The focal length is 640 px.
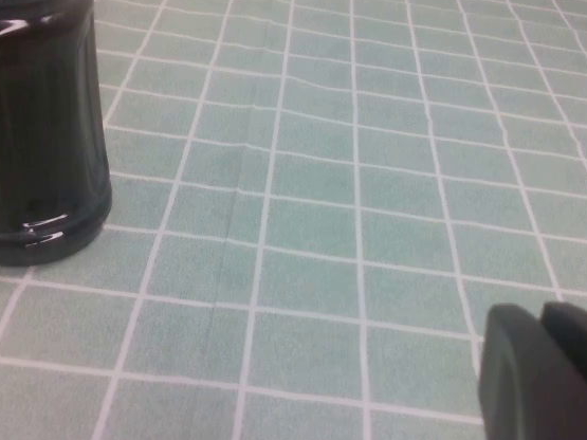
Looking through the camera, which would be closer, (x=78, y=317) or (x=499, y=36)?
(x=78, y=317)

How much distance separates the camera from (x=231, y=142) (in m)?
0.405

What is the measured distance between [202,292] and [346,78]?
24.9 cm

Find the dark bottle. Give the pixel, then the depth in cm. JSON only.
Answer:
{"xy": [22, 128], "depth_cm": 25.7}

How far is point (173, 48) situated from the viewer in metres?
0.488

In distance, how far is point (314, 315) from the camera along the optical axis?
1.003 feet

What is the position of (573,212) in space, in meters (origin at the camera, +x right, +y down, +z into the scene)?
(0.175, -0.005, 0.404)

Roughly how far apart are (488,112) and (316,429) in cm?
31.0

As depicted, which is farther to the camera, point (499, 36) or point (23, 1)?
point (499, 36)

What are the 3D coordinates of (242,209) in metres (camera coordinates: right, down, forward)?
(-0.028, -0.006, 0.357)

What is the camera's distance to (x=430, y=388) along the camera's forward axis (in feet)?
0.931

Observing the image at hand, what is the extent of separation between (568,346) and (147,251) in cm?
25.1

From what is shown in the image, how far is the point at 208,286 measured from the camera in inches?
12.21

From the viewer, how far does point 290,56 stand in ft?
1.659

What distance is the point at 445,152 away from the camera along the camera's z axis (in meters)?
0.433

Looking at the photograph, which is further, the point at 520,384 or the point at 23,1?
the point at 23,1

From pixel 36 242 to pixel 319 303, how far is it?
0.134 metres

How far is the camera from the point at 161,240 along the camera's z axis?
1.078 feet
